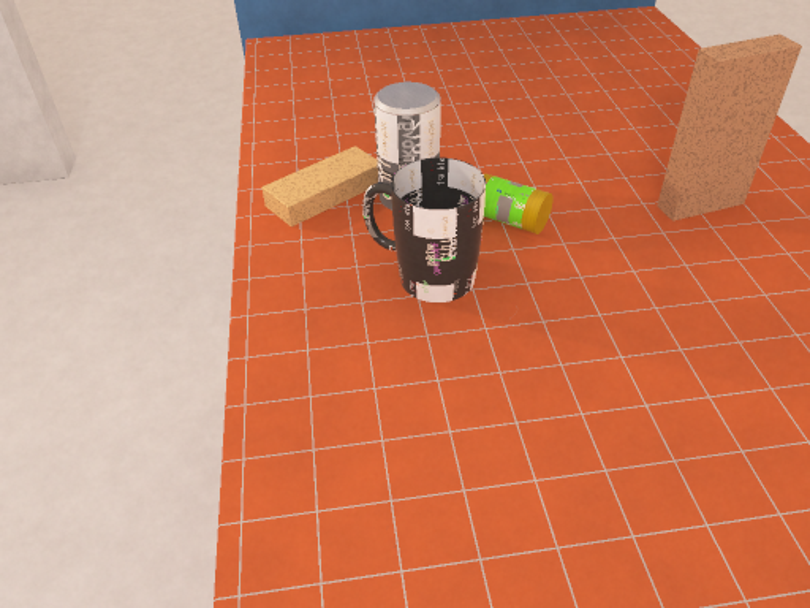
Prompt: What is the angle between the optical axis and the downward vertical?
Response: 47°

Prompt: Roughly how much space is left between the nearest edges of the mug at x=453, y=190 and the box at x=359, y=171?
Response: 10 cm

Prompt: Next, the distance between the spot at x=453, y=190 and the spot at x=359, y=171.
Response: 16 cm

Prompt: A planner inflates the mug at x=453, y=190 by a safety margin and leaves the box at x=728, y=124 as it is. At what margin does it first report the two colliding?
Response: 22 cm

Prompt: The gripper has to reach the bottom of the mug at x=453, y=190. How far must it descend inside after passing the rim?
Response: 10 cm

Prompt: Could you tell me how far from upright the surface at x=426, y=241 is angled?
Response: 1°

